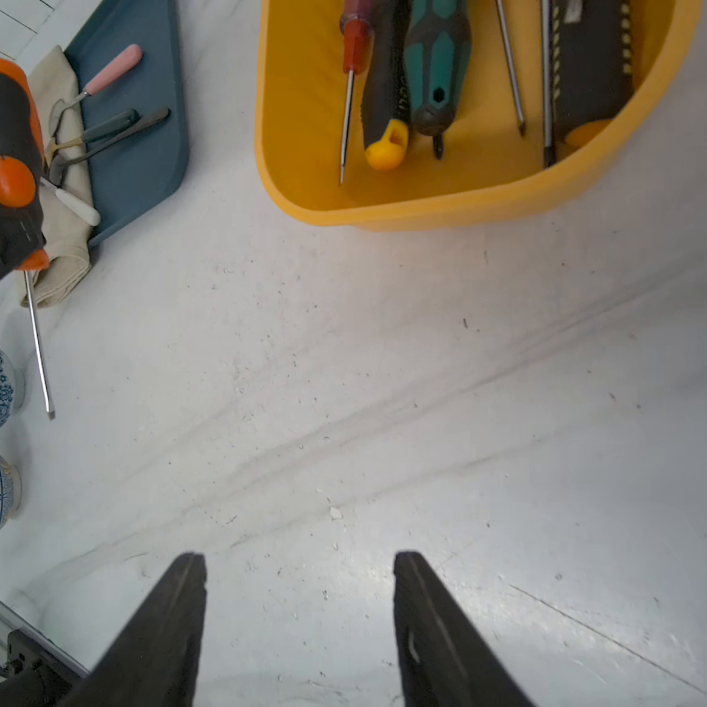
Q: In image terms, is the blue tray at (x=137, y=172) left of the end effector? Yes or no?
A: yes
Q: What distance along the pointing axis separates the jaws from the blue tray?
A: 34.7 centimetres
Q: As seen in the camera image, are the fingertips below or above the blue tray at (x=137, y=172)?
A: below
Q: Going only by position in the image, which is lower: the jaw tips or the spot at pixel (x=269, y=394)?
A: the jaw tips
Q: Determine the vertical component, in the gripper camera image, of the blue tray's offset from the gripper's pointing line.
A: up 4.9 centimetres
